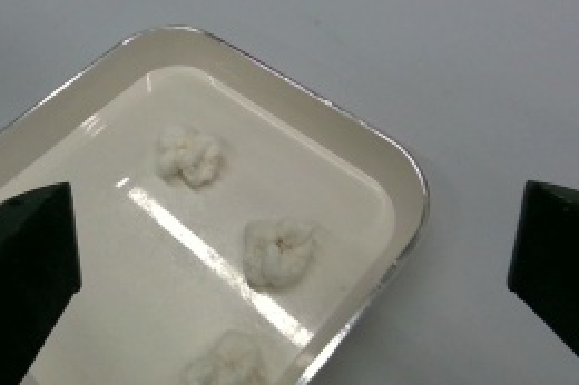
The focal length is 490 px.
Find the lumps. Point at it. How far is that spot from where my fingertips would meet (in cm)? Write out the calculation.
Where the fingertips would meet: pixel (286, 196), depth ≈ 11.2 cm
Lumps: pixel (281, 250), depth ≈ 16.0 cm
Forward = object depth - fingertip depth = 16.0 - 11.2 = 4.8 cm
Right of the fingertips ≈ 0.2 cm
Down from the fingertips ≈ 2.0 cm
Straight-line distance = √(forward² + right² + down²) = √(4.8² + 0.2² + 2.0²) = 5.2 cm
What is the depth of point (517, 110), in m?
0.19
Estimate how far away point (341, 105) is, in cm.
20.5
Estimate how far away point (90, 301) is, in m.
0.17
